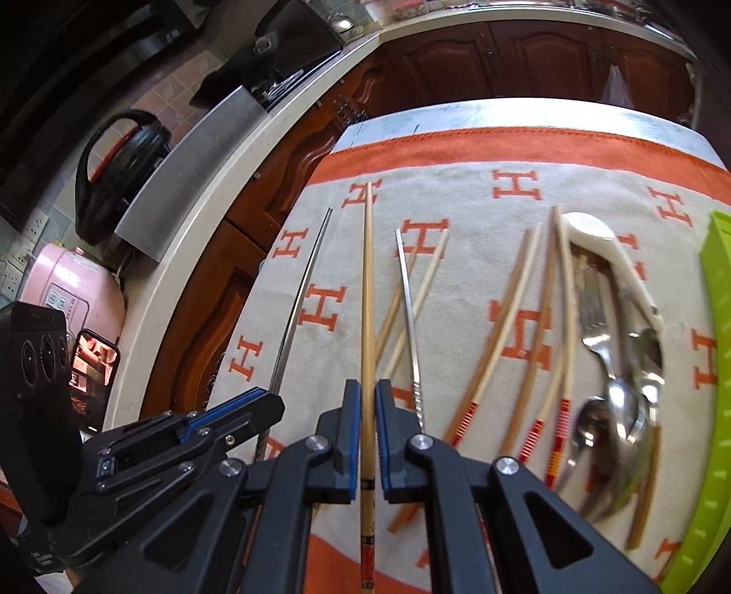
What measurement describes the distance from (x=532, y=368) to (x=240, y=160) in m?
0.447

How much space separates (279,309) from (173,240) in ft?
0.738

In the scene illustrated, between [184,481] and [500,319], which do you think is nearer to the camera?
[184,481]

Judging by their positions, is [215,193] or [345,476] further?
[215,193]

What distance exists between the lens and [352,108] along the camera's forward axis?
21.75 inches

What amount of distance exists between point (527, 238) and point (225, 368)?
0.340 m

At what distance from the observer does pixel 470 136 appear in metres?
0.273

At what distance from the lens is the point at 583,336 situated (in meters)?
0.145

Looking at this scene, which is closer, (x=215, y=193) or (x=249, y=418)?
(x=249, y=418)

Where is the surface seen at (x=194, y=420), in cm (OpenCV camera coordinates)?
(-9.0, 5.5, 11.9)

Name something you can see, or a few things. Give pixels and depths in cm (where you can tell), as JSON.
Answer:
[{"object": "pink appliance", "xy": [69, 283]}, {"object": "white ladle spoon", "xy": [612, 261]}, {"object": "fork", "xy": [594, 315], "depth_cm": 14.3}, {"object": "wooden chopstick", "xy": [367, 283]}]

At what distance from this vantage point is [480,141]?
26.2cm

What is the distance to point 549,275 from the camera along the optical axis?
17.1 cm

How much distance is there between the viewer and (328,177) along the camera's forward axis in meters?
0.366

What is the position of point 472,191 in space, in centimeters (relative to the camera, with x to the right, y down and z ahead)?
(10.2, -11.8, 23.6)

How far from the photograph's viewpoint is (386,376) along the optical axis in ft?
0.662

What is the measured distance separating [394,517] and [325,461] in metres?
0.127

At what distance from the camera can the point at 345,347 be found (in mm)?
230
